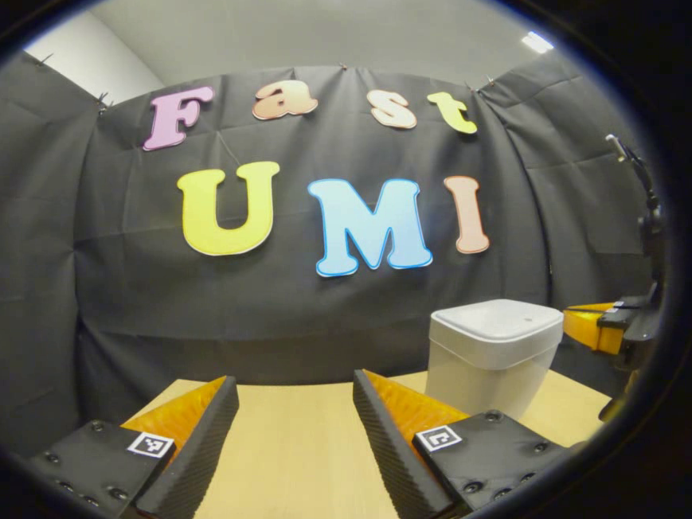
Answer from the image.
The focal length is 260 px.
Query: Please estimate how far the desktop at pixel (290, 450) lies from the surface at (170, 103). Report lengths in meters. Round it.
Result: Close to 1.36 meters.
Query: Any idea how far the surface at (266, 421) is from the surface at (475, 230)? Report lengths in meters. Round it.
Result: It's about 0.93 meters.
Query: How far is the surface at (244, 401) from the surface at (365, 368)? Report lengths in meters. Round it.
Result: ~0.38 meters
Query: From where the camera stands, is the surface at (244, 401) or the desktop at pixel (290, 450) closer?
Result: Pretty sure it's the desktop at pixel (290, 450).
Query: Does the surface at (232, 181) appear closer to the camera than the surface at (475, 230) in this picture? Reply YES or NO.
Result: YES
